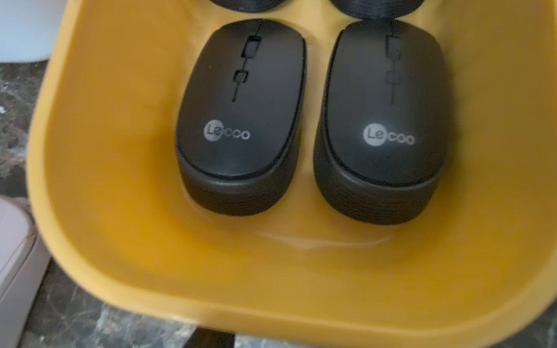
Prompt: At what distance from the camera does the surface at (408, 221) appear? Report lengths in cm. No need to be exact.
Response: 11 cm

Prompt: How far away does the surface at (264, 207) sit from the point where this was shot? Report lengths in cm. No need to be exact.
Response: 12 cm

Prompt: What's the depth of the surface at (356, 6) in this frame? Report lengths in cm. No need to be exact.
Response: 13 cm

Prompt: Guess how far the surface at (45, 288) is from the lens. Report lengths in cm. No need to be exact.
Response: 15 cm

Prompt: Give an estimate of the distance between the surface at (264, 207) and the surface at (45, 288). Report lengths in cm. No need to be exact.
Response: 13 cm

